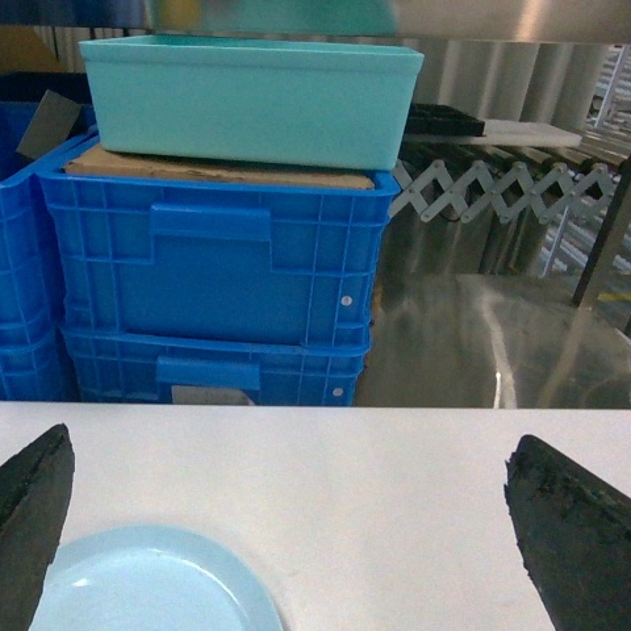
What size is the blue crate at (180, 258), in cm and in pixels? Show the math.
Real size ≈ 28.9 cm
Endpoints: (62, 258), (376, 259)
Size in pixels = sqrt((376 - 62)^2 + (259 - 258)^2) = 314 px
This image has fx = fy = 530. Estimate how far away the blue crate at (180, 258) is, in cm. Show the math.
Depth = focal length * real size / size in pixels = 530 * 28.9 / 314 = 48.8 cm
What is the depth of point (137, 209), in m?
0.460
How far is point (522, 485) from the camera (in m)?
0.094
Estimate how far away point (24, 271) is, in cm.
47.5
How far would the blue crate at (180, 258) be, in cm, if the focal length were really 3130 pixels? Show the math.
Depth = focal length * real size / size in pixels = 3130 * 28.9 / 314 = 288.1 cm
